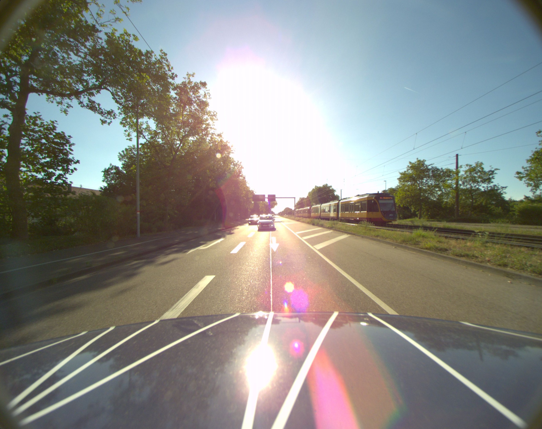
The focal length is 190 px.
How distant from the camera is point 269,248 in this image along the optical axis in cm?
924

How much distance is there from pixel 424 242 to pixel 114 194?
143ft

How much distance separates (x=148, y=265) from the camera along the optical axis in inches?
265

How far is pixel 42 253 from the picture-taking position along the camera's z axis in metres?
7.41

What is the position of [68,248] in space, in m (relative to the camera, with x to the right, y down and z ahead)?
(-9.01, 1.40, 8.43)

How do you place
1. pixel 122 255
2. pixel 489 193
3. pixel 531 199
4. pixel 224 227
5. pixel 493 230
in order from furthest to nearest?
pixel 531 199
pixel 489 193
pixel 224 227
pixel 493 230
pixel 122 255

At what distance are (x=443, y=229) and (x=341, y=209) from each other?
16.1m

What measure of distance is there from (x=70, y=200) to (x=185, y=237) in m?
6.11

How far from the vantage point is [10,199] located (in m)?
7.21

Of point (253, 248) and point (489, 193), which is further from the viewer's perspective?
point (489, 193)

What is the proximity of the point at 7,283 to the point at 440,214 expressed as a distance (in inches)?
2061

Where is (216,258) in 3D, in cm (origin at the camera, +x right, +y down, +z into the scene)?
(-217, 163, 747)

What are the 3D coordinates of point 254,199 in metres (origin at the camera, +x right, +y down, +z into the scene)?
(-5.02, -4.81, 54.15)

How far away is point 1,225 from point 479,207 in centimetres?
6074

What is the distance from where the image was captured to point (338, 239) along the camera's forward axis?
11679mm

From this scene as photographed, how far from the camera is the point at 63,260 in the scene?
22.6 ft

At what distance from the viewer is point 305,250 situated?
8.66 metres

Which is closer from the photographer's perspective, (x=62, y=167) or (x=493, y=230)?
(x=62, y=167)

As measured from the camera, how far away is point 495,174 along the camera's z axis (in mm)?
27473

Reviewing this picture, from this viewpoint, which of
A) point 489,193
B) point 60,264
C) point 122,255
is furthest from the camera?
point 489,193

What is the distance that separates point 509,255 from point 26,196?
55.2 feet

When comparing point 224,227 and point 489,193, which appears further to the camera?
point 489,193

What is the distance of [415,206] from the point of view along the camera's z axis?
1707 inches
